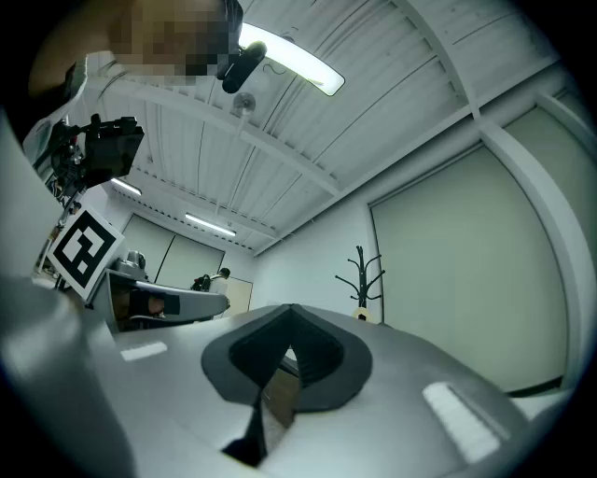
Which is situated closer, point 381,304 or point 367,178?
point 381,304

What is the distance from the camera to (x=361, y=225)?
159.3 centimetres

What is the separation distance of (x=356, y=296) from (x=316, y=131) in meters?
1.83

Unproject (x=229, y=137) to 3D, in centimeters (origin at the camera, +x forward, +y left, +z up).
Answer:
(150.2, 88.9, 126.7)

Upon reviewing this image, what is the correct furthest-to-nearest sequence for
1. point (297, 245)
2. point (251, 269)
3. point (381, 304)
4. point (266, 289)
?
point (251, 269)
point (266, 289)
point (297, 245)
point (381, 304)

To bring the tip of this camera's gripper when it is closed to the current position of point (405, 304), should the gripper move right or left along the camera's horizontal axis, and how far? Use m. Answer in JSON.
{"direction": "right", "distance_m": 0.962}

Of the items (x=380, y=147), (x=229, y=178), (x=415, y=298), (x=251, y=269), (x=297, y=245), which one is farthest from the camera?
(x=251, y=269)

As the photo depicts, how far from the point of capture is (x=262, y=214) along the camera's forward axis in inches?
114.56

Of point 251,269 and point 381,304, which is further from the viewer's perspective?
point 251,269

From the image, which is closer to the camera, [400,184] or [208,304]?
[208,304]

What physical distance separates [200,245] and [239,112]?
4.34 m

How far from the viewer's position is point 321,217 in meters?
2.40

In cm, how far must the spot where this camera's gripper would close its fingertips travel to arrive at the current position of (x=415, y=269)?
144.2

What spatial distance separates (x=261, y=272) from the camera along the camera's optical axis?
13.295 ft

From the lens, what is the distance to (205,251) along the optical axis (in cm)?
424.0

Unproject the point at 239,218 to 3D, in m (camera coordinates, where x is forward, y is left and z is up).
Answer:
(3.020, 1.316, 0.374)

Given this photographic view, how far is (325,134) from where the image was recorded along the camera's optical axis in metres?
1.38

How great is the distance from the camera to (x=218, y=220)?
11.036 feet

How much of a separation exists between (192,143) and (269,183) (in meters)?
1.33

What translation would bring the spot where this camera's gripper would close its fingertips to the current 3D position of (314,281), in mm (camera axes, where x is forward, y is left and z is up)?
(1855, -253, -609)

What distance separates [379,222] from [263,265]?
3.39 meters

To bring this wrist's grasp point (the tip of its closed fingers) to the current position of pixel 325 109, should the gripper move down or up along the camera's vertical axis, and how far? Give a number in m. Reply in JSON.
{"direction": "up", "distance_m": 1.337}

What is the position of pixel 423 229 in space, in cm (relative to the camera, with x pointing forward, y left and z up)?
(107.9, -120.4, 6.0)

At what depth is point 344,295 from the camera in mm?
1445

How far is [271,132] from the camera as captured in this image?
1420 mm

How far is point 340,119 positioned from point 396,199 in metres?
1.10

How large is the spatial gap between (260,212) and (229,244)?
100.10 inches
